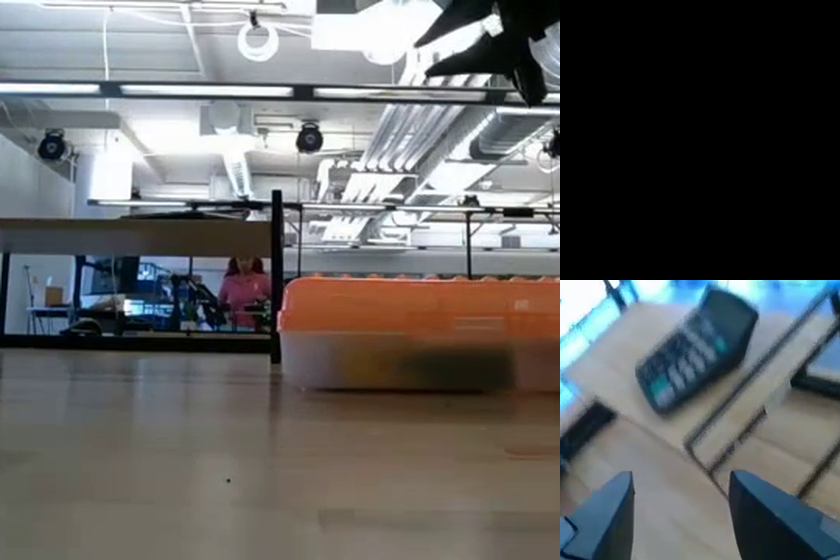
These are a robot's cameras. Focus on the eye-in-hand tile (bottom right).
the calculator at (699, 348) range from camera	390 millimeters
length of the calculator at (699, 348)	144 millimeters
